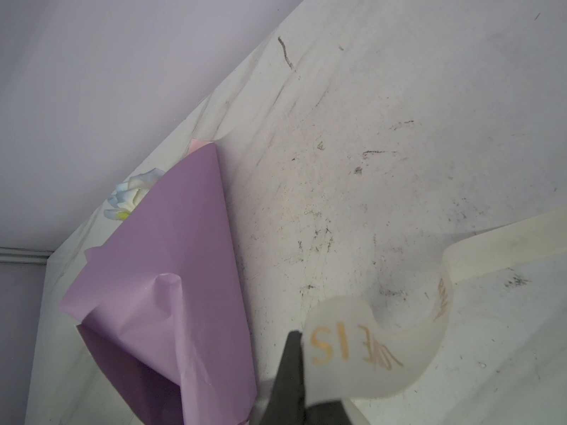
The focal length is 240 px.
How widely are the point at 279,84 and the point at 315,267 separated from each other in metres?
0.24

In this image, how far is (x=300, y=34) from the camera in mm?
326

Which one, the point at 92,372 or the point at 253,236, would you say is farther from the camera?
the point at 92,372

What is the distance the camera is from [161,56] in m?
0.38

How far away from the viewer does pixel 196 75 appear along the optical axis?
411mm

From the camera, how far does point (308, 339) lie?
3.35 inches

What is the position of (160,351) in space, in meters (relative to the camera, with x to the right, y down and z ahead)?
(-0.120, 0.128, 0.249)

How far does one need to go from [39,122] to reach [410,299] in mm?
596

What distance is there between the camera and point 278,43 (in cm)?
34.9

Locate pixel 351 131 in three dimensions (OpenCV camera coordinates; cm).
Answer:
(7.4, -8.2, 25.1)

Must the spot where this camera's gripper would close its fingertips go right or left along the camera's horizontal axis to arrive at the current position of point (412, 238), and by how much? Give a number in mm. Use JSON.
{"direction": "right", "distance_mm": 104}

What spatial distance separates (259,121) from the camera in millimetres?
336

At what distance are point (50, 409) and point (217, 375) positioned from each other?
0.52 meters

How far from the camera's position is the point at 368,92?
0.25 metres

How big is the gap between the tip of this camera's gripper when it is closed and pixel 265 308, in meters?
0.18

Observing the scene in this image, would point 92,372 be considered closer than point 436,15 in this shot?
No

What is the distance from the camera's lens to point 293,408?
0.06m

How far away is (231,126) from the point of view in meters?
0.37

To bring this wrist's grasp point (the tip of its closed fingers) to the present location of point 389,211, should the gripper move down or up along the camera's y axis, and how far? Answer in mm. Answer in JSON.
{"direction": "up", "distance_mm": 49}

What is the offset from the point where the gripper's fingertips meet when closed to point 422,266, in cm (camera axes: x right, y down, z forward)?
(10.7, -0.6, 9.2)

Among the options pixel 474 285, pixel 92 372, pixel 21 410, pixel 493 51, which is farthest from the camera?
pixel 21 410

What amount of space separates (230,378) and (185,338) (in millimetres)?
59

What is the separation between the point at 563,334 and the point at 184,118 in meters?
0.55

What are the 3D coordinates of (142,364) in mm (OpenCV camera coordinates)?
(-143, 146, 260)

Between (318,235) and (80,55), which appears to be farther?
(80,55)

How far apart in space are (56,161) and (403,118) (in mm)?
615

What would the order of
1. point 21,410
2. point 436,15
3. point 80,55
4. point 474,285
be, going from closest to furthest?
point 474,285
point 436,15
point 80,55
point 21,410
